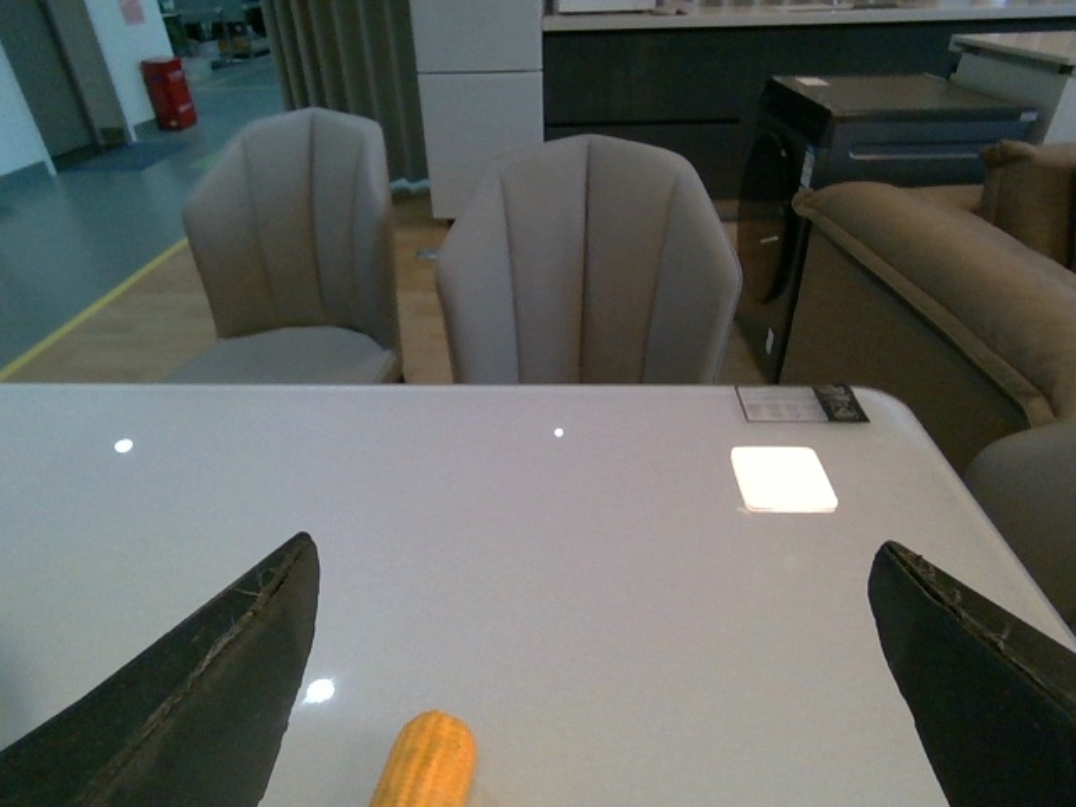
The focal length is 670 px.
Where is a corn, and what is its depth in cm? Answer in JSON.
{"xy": [427, 772], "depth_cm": 35.9}
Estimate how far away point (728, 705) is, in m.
0.461
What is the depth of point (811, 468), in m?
0.689
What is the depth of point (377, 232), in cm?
131.2
